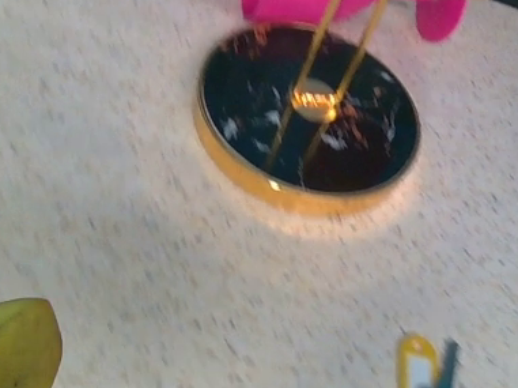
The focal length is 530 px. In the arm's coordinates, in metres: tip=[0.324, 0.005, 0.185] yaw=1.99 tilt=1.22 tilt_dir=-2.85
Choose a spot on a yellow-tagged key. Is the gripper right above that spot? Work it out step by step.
Yellow-tagged key: pixel (416, 366)
Going straight down, the gripper lands: below the image
Offset right in the image ~ 0.112 m
Offset up in the image ~ 0.061 m
Image right, in the arm's axes = (cos(yaw), sin(yaw)) = (cos(1.99), sin(1.99)) = (-0.407, 0.913)
Image up, in the arm's axes = (-sin(yaw), cos(yaw)) = (-0.913, -0.407)
Move = offset right * image right + offset up * image up = 0.112 * (-0.407, 0.913) + 0.061 * (-0.913, -0.407) = (-0.101, 0.077) m
Goal = tip + move = (0.324, 0.005) + (-0.101, 0.077) = (0.223, 0.082) m
Distance to move = sqrt((-0.101)**2 + 0.077**2) = 0.127 m
Lined up (within 0.02 m)? 0.127 >= 0.02, so no
